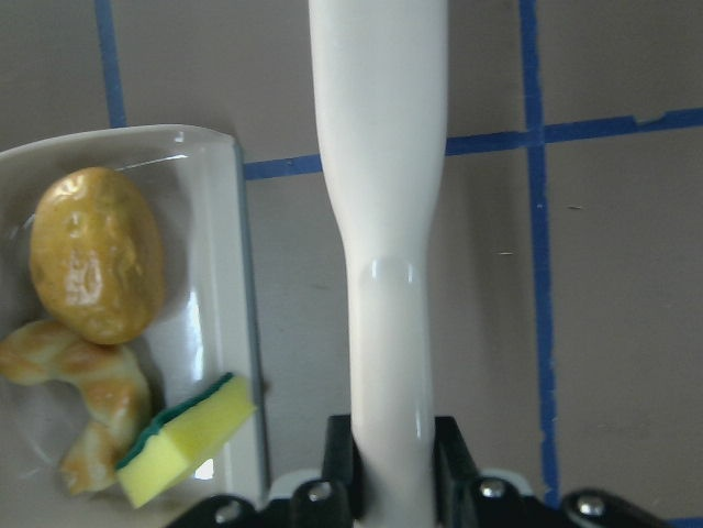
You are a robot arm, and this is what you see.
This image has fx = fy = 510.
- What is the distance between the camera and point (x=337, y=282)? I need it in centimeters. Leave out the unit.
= 30.3
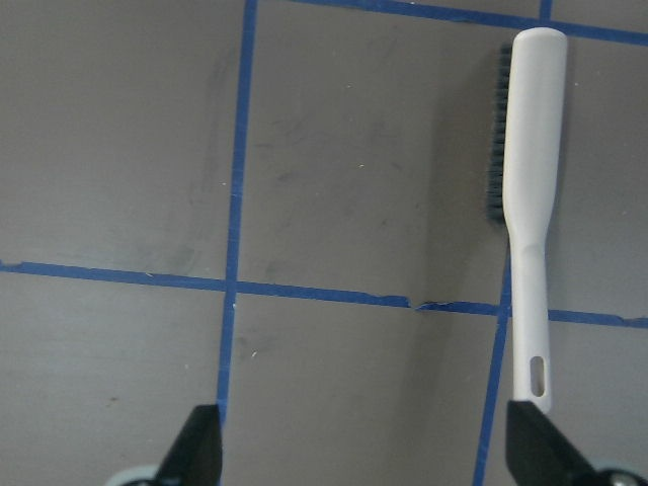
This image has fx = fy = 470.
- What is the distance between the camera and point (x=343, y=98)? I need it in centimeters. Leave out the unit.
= 37.9
